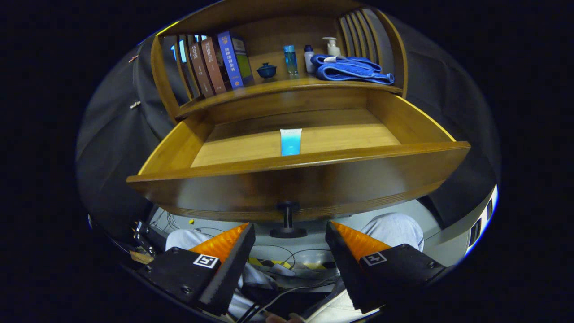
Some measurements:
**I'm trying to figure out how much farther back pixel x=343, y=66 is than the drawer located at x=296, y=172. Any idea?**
about 11.3 cm

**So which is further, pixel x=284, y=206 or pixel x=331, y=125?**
pixel x=331, y=125

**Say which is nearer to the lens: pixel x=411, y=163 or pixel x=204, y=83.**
pixel x=411, y=163

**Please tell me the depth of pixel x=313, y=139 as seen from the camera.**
about 31.0 cm

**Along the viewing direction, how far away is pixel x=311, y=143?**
about 29.9 cm

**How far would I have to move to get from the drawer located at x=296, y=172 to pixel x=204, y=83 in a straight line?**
about 45.0 cm

